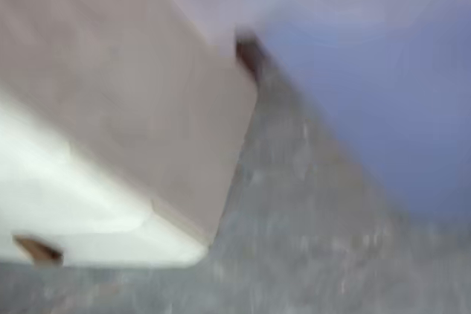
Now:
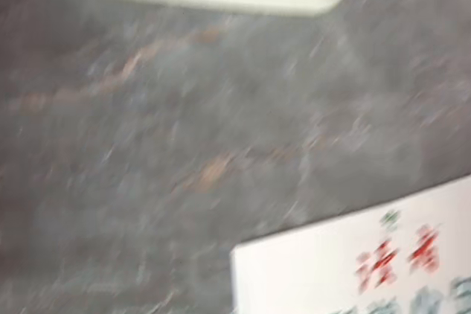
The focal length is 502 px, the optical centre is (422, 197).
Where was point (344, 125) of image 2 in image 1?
out of view
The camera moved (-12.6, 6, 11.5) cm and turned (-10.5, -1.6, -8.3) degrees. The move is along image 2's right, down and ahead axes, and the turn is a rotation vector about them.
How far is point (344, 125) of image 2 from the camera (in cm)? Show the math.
Same point in image 1: out of view, so can't triangulate
Depth by eye ≈ 30.9 cm
